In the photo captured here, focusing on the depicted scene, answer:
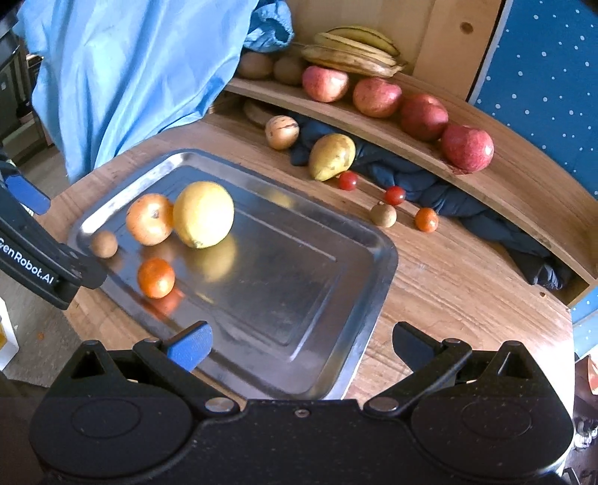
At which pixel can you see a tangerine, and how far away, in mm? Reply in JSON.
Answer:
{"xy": [156, 278], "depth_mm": 202}

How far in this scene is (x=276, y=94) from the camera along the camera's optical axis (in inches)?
14.33

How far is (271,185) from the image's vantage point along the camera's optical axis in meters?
0.307

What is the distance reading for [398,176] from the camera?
13.67 inches

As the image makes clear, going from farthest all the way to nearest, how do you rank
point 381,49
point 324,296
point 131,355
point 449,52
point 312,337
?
point 381,49 → point 449,52 → point 324,296 → point 312,337 → point 131,355

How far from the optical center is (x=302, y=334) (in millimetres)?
220

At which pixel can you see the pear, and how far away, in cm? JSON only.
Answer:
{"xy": [332, 156], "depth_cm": 32.1}

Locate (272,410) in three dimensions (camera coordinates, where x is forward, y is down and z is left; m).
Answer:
(0.055, 0.034, 0.007)

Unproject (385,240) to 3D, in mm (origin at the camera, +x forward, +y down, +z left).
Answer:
(279, -18, -85)

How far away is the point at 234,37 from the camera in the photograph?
0.324 meters

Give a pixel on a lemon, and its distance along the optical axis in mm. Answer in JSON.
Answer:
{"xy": [204, 213], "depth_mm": 227}

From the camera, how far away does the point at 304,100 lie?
1.178 ft

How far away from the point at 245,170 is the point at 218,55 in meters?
0.213

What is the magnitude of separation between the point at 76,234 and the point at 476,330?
42.8 centimetres

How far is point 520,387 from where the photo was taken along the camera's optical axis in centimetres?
5.1

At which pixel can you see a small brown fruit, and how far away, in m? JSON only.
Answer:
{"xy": [104, 243], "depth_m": 0.216}

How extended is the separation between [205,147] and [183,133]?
62mm

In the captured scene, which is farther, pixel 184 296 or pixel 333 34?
pixel 333 34

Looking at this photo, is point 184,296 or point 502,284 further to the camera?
point 502,284

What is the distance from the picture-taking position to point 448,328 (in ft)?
0.787

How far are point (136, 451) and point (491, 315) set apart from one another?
32.7 cm

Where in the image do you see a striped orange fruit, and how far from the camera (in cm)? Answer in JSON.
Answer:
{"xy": [150, 219], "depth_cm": 22.4}
